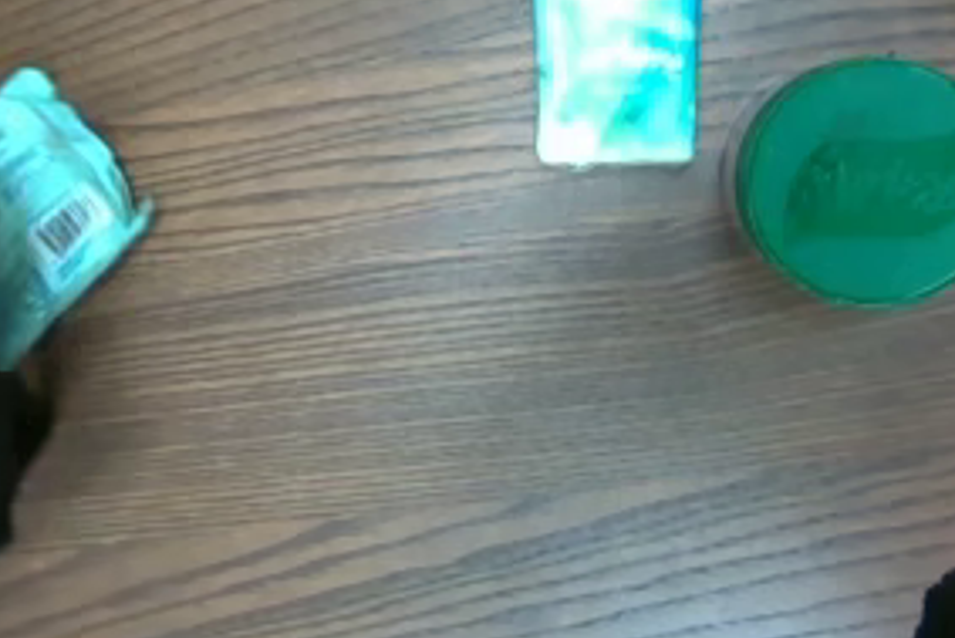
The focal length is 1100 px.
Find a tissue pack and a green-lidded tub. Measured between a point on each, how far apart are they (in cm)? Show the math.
Tissue pack: pixel (619, 45), depth ≈ 34.9 cm
Green-lidded tub: pixel (868, 183), depth ≈ 28.3 cm
Difference in the image plane ≈ 6.9 cm
Depth difference = 34.9 − 28.3 = 6.6 cm
Distance = √(difference in the image plane² + depth difference²) = √(6.9² + 6.6²) = 9.5 cm
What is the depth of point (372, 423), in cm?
40.5
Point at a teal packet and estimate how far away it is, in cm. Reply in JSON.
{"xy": [35, 217], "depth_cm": 40.8}
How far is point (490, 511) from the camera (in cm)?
39.7
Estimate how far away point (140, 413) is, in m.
0.425
